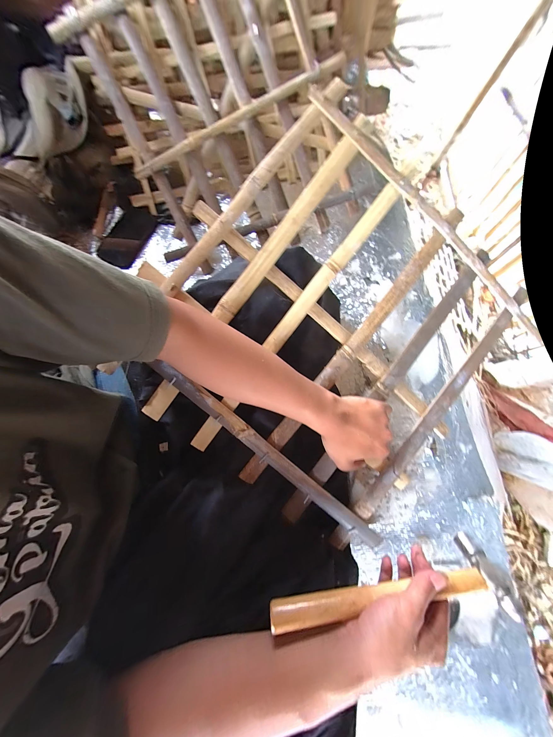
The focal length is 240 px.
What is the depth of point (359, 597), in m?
0.249
